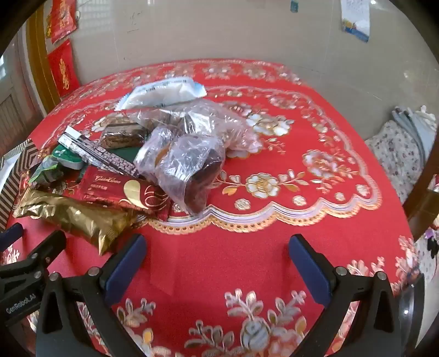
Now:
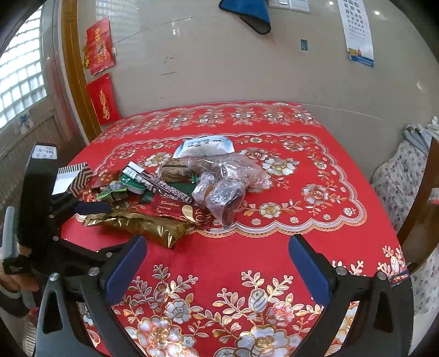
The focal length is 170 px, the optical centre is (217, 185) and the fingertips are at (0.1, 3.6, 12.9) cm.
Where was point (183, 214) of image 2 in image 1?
[125, 195]
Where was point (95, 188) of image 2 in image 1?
[31, 168]
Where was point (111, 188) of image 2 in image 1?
[43, 165]
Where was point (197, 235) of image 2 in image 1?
[148, 230]
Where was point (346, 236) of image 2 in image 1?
[364, 224]
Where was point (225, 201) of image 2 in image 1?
[189, 173]
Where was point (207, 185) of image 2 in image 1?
[159, 147]
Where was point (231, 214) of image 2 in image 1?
[201, 195]
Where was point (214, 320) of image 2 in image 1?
out of view
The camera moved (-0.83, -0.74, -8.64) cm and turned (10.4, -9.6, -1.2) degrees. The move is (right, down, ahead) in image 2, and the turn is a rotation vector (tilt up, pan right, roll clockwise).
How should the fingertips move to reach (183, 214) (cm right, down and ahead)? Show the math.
In image 1: (125, 195)
Lens distortion: too large to triangulate
Depth ~ 20.8 cm
Right of the camera ~ -4.4 cm
Down from the camera ~ 3.6 cm
Offset = (right, down, depth) - fingertips = (-4.4, 3.6, 20.8) - (0.1, 3.6, 12.9) = (-4.5, 0.0, 7.9) cm
Between the fingers? no
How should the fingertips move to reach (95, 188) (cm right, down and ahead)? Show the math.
In image 1: (31, 168)
Lens distortion: too large to triangulate
Depth ~ 24.9 cm
Right of the camera ~ -22.3 cm
Down from the camera ~ 0.5 cm
Offset = (right, down, depth) - fingertips = (-22.3, 0.5, 24.9) - (0.1, 3.6, 12.9) = (-22.4, -3.1, 12.0) cm
Between the fingers? no
